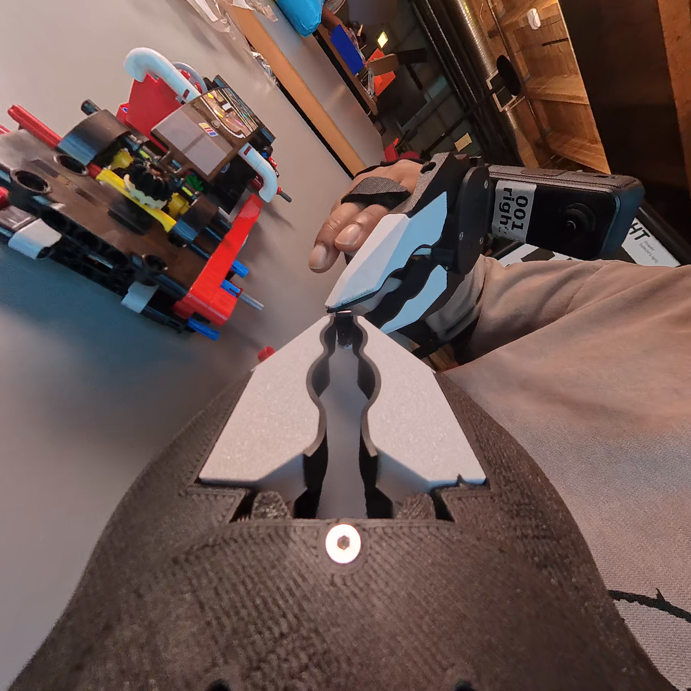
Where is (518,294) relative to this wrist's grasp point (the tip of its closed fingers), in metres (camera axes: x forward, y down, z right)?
(0.223, -0.051, 0.224)

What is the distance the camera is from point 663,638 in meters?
0.15

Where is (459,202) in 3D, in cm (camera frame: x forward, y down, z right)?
(18.2, -8.9, 7.1)

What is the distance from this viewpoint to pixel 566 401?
0.24 m

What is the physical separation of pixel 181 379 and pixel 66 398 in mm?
39

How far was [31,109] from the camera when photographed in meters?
0.14

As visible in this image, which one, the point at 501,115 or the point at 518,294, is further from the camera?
the point at 501,115

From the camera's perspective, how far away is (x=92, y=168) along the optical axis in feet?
0.31

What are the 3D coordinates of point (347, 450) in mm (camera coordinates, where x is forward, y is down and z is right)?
(192, 70, 1)

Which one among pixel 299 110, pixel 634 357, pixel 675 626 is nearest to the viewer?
pixel 675 626

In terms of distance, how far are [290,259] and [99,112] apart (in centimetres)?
16.5

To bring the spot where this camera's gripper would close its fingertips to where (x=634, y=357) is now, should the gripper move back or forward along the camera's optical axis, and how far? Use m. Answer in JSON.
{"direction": "forward", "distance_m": 0.094}

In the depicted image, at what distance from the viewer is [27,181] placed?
79 millimetres

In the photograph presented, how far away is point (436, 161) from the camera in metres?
0.17

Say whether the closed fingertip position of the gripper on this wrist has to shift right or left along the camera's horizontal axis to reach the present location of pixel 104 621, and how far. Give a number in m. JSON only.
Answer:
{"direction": "left", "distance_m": 0.036}

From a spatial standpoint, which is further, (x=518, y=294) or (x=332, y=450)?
(x=518, y=294)

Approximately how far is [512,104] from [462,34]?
4.374 ft

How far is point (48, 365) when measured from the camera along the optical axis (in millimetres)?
99

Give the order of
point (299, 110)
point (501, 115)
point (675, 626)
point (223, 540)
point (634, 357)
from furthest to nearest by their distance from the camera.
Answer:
point (501, 115)
point (299, 110)
point (634, 357)
point (675, 626)
point (223, 540)

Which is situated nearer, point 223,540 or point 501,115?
point 223,540

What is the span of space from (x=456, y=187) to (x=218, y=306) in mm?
160

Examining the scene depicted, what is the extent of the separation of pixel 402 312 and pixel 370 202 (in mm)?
73

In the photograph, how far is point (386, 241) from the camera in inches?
5.91

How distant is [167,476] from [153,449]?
58 millimetres

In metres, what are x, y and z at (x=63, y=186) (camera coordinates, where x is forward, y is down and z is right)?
(0.083, -0.045, -0.081)

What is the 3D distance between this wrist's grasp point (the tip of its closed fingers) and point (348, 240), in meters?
0.05

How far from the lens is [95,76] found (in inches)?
7.22
